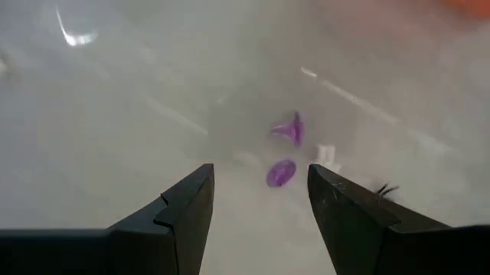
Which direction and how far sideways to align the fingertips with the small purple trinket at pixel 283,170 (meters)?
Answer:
Right by 0.019 meters
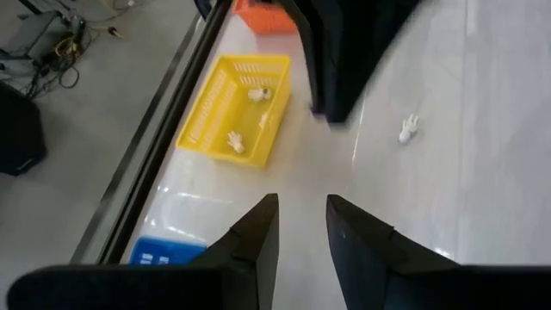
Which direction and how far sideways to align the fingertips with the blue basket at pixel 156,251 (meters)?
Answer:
Left by 0.150 meters
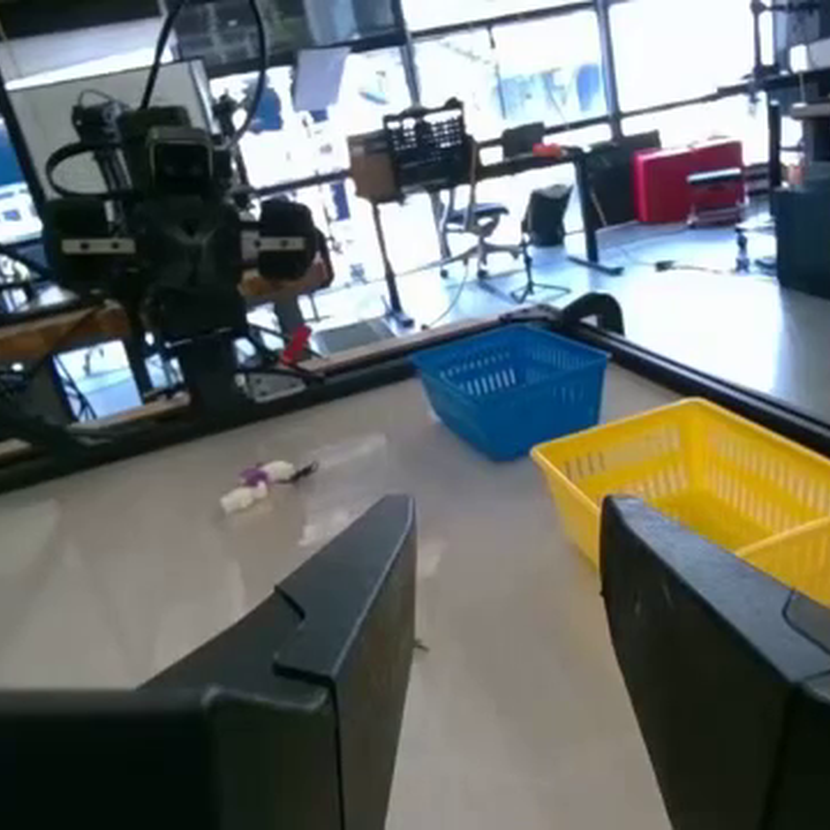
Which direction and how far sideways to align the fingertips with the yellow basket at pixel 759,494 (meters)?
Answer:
Right by 0.152 meters
